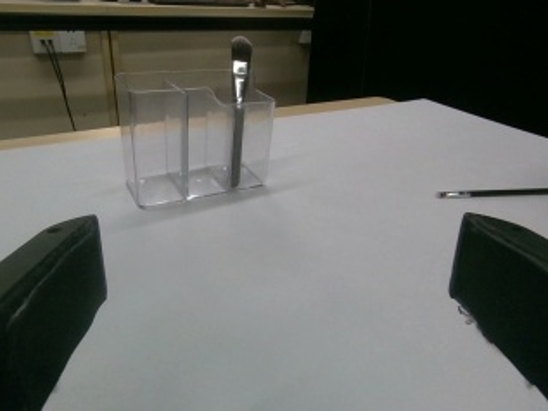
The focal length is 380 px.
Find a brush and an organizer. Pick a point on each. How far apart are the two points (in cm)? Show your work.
Brush: pixel (241, 47), depth: about 35.0 cm
Organizer: pixel (177, 107), depth: about 29.0 cm
Offset across the image: about 8.8 cm
Depth offset = 35.0 - 29.0 = 6.0 cm
Distance = sqrt(offset across the image^2 + depth offset^2) = sqrt(8.8^2 + 6.0^2) = 10.7 cm
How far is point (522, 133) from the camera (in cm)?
56.1
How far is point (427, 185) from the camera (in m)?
0.40
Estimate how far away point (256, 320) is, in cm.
22.6
